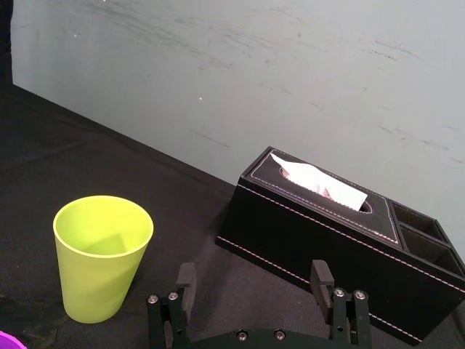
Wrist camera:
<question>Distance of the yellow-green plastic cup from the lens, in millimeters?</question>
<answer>230</answer>
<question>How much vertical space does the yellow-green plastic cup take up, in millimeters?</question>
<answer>85</answer>
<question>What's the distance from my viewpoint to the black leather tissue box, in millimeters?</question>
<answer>269</answer>
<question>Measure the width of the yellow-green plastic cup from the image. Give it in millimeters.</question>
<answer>53</answer>
